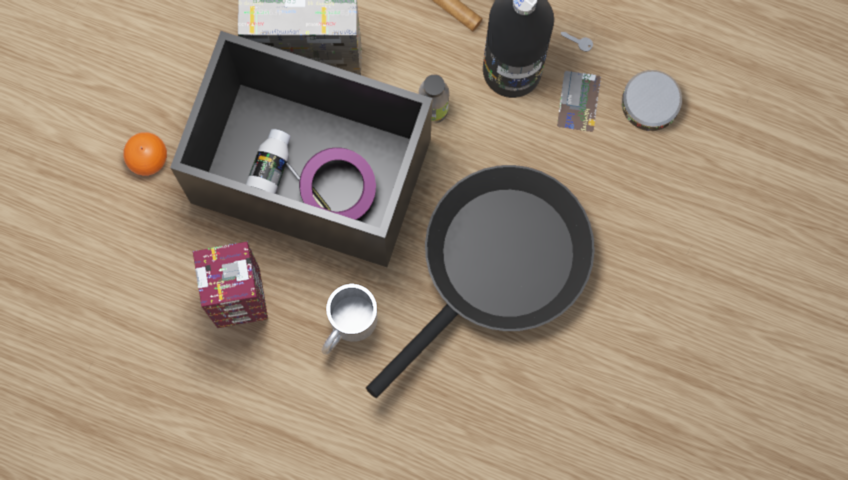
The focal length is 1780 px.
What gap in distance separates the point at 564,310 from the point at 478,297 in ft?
0.42

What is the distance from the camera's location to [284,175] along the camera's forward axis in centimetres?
258.3

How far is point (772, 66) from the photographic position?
2.62 m

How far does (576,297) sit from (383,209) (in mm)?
307

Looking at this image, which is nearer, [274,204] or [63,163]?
[274,204]

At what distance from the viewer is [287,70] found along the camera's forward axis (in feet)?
8.02

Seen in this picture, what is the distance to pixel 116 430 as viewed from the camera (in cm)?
251.4

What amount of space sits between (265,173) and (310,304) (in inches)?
7.79

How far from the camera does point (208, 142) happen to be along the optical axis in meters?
2.51

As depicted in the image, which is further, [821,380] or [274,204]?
[821,380]

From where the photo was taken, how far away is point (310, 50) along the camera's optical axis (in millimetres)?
2470

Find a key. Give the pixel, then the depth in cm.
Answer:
[581, 43], 262.4 cm

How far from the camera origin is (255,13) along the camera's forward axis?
2.40 m

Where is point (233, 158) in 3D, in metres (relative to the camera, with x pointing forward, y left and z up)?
(2.588, 0.277, 0.118)

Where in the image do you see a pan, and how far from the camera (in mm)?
[502,256], 2561 mm

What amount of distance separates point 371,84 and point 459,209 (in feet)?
0.91

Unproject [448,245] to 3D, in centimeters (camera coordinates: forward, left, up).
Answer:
(256.3, -3.5, -0.8)

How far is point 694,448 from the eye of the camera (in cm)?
251.2
